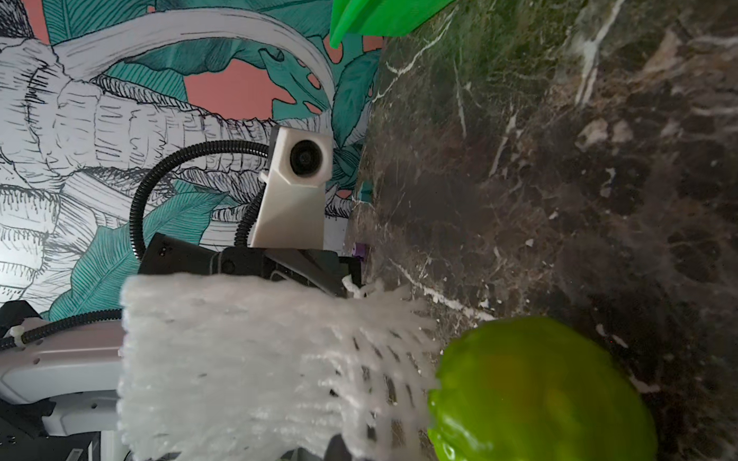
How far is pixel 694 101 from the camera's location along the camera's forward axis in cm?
13.5

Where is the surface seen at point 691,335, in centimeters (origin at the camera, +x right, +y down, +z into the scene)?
(10.9, 3.3, 12.4)

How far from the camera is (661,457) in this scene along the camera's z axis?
12.7 cm

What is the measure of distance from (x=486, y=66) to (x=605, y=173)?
0.14 m

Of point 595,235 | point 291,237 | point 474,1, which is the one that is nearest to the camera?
point 595,235

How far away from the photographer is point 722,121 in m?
0.13

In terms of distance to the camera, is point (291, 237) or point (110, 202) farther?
point (110, 202)

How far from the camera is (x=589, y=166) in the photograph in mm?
174

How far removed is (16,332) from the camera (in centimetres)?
30.3

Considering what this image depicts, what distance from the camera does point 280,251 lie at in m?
0.21

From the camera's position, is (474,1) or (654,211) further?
(474,1)

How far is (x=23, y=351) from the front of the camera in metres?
0.30

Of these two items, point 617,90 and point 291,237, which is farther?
point 291,237

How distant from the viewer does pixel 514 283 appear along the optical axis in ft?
0.69

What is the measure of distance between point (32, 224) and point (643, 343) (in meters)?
0.84

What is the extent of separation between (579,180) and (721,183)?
58mm

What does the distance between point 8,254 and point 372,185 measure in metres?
0.66

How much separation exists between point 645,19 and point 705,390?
13.8 centimetres

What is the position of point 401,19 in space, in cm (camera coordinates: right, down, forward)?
(3.3, -20.5, 38.1)

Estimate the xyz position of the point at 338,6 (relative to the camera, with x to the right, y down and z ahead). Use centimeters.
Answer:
(-4.1, -27.1, 47.0)

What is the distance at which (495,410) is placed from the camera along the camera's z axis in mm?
107

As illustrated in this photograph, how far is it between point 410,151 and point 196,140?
0.43m

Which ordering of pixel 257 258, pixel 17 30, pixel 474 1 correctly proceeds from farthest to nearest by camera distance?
pixel 17 30 → pixel 474 1 → pixel 257 258
